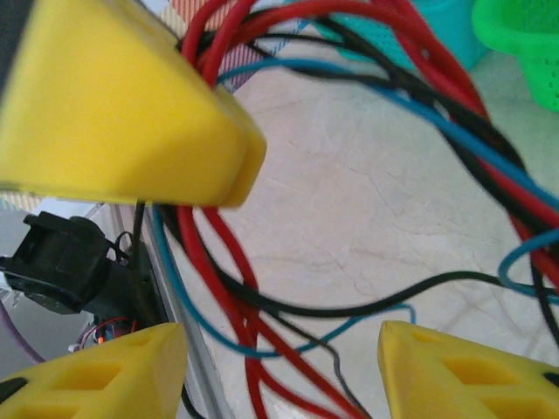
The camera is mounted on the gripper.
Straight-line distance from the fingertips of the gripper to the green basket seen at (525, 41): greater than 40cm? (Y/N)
N
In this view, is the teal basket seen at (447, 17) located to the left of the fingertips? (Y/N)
N
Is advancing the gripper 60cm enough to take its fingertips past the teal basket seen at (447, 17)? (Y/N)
Y
